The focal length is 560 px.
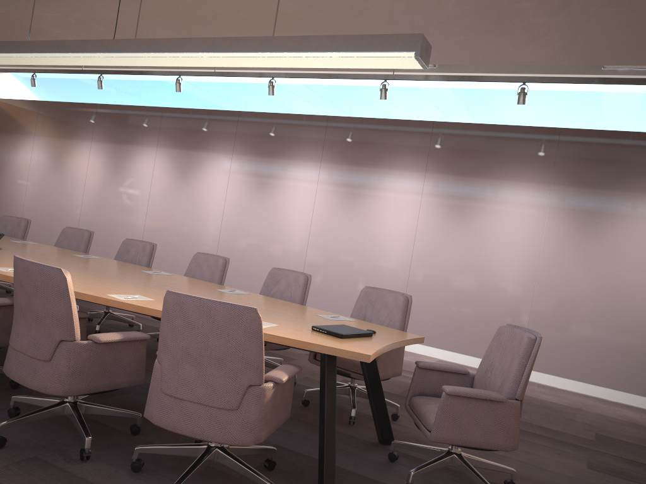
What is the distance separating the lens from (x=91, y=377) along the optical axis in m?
2.83

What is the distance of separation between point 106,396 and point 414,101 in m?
5.75

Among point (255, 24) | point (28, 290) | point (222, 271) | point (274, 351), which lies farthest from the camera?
point (274, 351)

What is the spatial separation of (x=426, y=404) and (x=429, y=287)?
4107 millimetres

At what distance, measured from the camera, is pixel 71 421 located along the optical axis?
3.26 meters

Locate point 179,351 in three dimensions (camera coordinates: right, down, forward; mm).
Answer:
(-645, 495, 2515)

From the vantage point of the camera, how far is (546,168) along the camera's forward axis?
6718 millimetres

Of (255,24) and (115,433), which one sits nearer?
(115,433)

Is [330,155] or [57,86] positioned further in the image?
[57,86]

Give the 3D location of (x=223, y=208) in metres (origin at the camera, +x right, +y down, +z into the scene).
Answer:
(-1.56, -0.52, 8.74)

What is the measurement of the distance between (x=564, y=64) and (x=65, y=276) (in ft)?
14.1

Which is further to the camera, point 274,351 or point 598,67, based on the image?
point 598,67

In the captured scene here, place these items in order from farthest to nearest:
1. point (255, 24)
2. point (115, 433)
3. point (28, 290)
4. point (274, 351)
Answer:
1. point (274, 351)
2. point (255, 24)
3. point (115, 433)
4. point (28, 290)

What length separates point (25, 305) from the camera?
282 centimetres

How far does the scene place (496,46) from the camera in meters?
4.67

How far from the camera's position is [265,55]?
365 cm

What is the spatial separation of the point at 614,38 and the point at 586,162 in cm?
261

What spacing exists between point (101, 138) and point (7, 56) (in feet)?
17.5

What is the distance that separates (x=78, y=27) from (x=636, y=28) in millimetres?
5275

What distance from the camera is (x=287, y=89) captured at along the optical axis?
8.75m

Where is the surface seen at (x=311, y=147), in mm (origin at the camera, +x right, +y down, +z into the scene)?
(-170, -1380, 8132)

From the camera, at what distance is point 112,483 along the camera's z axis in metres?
2.62

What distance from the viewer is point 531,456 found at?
3.94 meters
